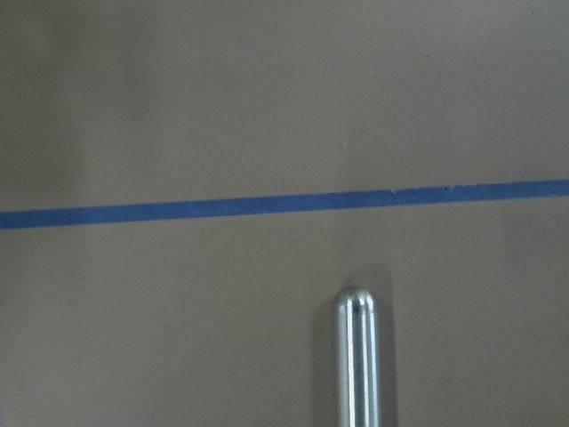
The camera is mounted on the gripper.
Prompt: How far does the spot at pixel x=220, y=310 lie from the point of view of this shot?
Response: The spot at pixel x=220, y=310 sits 9.3 in from the camera.

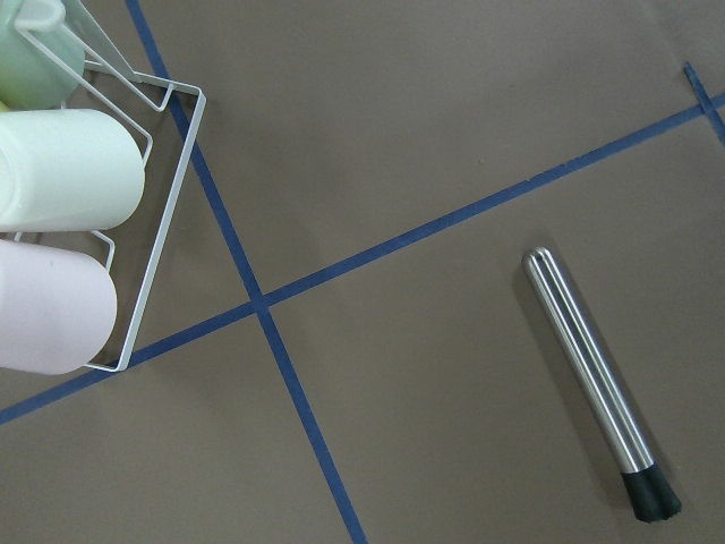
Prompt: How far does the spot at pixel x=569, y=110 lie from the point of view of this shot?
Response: The spot at pixel x=569, y=110 sits 16.9 in from the camera.

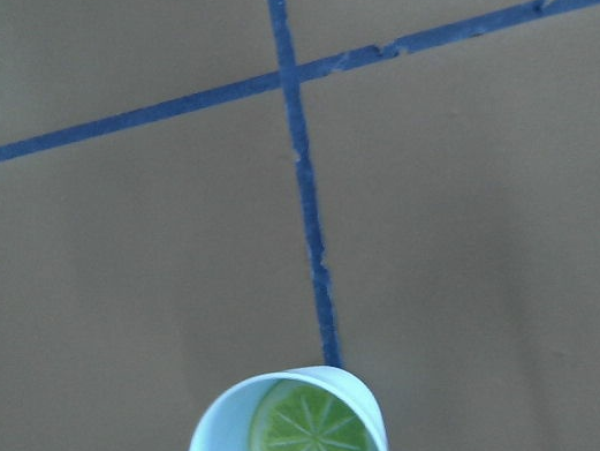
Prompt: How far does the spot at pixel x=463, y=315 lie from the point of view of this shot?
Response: The spot at pixel x=463, y=315 sits 10.3 in from the camera.

